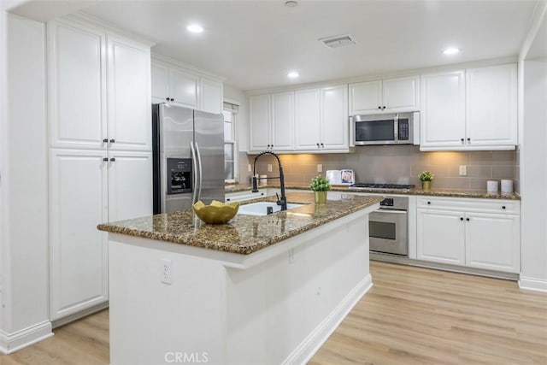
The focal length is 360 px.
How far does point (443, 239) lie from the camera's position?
402 centimetres

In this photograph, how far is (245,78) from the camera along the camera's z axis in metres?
4.77

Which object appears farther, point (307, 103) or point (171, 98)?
point (307, 103)

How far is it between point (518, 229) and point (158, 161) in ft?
12.0

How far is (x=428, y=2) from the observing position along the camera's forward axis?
2564 mm

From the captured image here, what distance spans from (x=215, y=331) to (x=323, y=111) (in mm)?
3929

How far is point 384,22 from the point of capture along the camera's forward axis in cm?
292

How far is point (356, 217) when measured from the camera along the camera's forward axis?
9.37 ft

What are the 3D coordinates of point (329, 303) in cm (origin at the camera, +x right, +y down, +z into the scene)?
(41, 88, 262)

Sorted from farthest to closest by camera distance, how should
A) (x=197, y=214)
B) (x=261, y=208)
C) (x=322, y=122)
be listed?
(x=322, y=122), (x=261, y=208), (x=197, y=214)

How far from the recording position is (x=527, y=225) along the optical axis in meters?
3.55

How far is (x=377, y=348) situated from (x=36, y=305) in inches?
92.1

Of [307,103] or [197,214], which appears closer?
[197,214]

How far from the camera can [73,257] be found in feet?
8.84

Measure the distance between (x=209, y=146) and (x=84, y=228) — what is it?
5.06 ft

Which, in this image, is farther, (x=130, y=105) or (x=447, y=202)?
(x=447, y=202)

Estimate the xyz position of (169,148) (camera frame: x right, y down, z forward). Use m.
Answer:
(-0.98, -0.32, 3.38)

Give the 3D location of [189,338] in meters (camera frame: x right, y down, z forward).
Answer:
(-0.39, 0.73, 1.67)

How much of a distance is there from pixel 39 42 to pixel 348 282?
292 centimetres

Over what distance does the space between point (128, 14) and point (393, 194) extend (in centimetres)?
330

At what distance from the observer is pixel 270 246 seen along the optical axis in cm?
158

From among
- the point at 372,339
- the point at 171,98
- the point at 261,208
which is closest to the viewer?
the point at 372,339

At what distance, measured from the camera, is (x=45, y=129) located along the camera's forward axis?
2.50m
